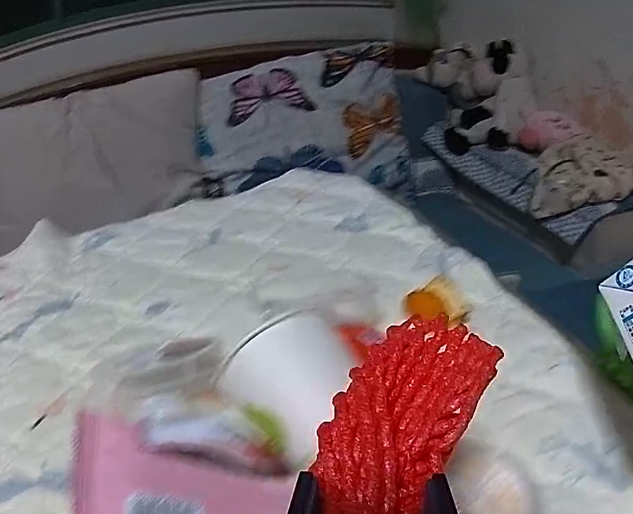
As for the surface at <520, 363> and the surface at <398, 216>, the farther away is the surface at <398, 216>.
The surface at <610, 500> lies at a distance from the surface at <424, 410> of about 178 mm.
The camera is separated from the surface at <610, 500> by 214 mm.
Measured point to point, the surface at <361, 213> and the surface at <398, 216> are 41 mm apart.
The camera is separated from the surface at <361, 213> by 554 mm.
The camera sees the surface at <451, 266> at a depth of 441 mm.
